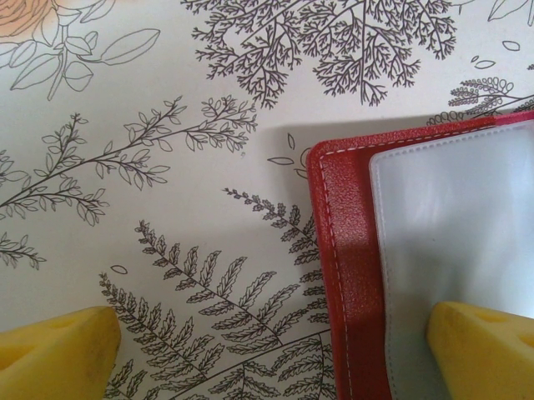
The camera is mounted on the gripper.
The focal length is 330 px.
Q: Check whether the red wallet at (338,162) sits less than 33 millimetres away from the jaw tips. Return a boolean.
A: false
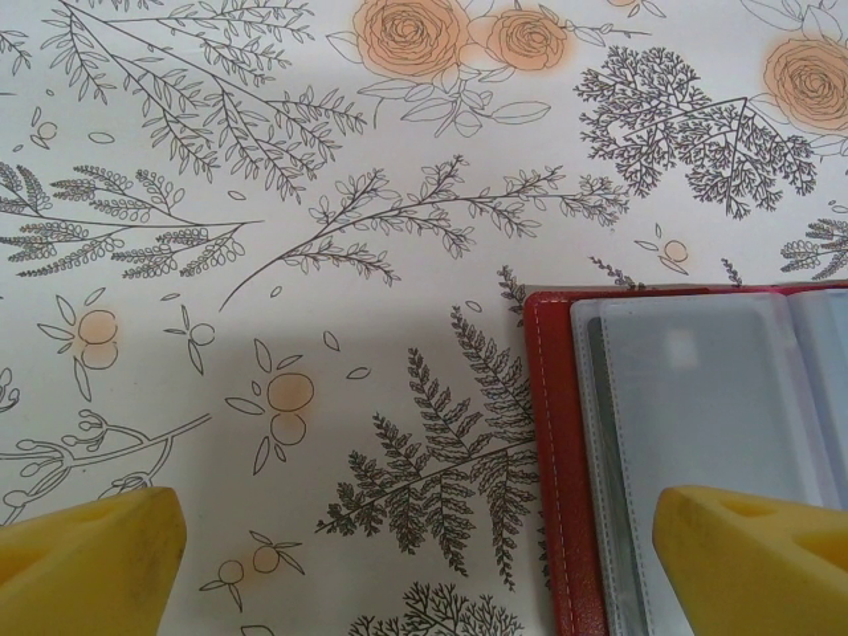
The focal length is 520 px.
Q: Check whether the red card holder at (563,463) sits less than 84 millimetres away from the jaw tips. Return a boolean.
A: true
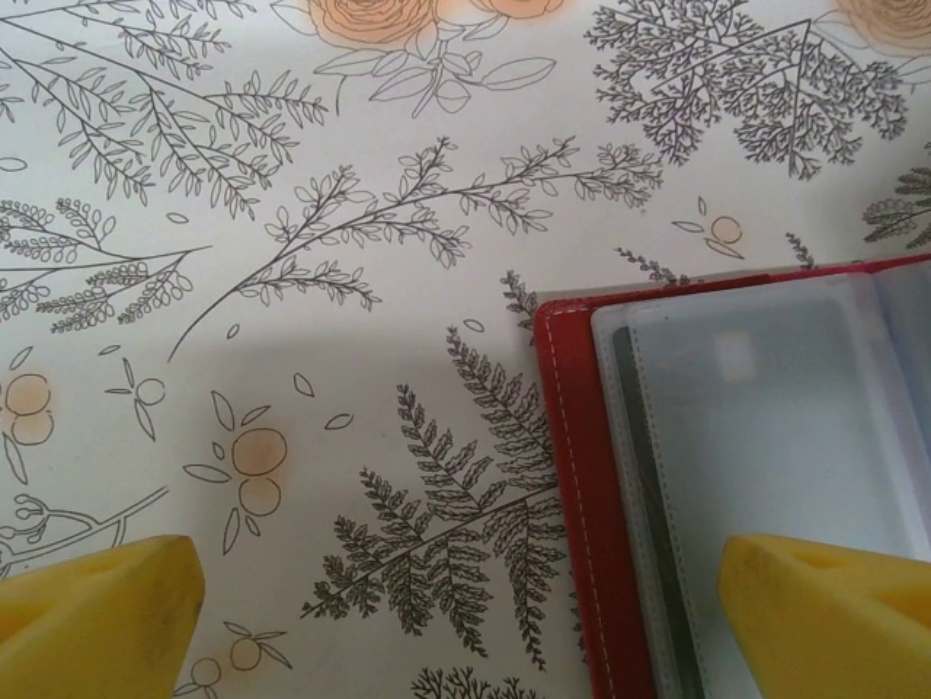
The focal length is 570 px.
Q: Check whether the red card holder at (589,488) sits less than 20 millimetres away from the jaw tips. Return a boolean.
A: false
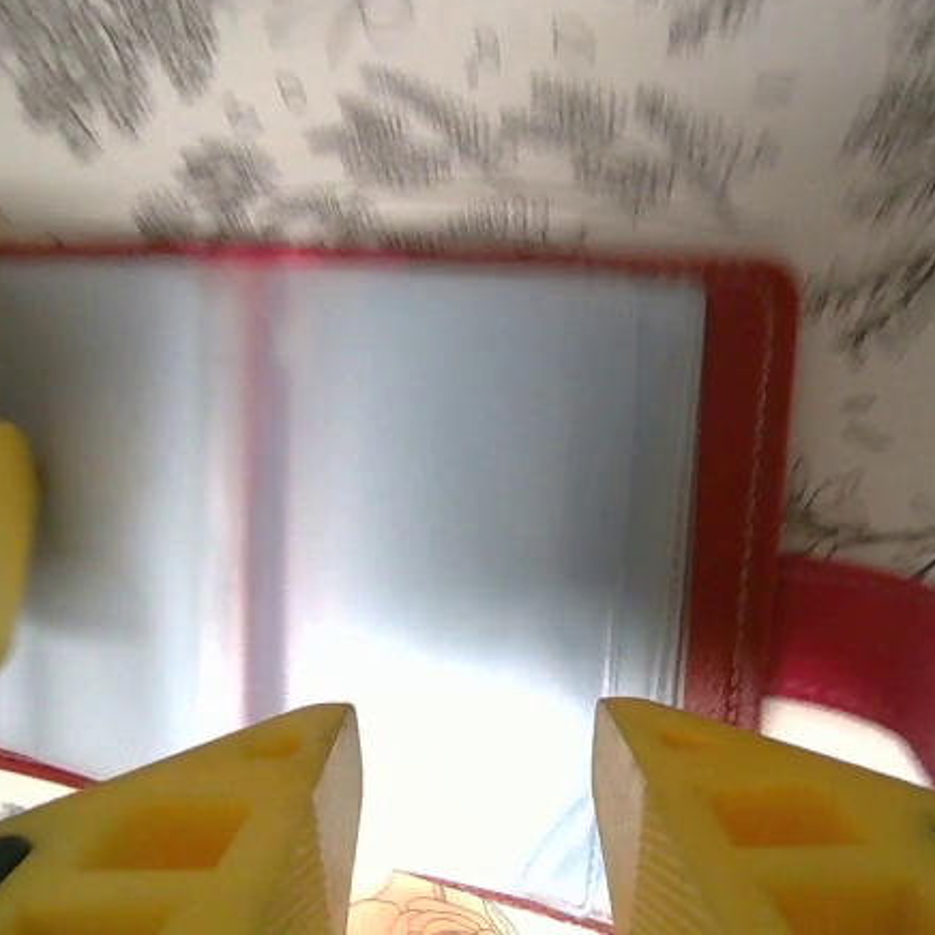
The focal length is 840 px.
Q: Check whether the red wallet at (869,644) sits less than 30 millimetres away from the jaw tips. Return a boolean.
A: false
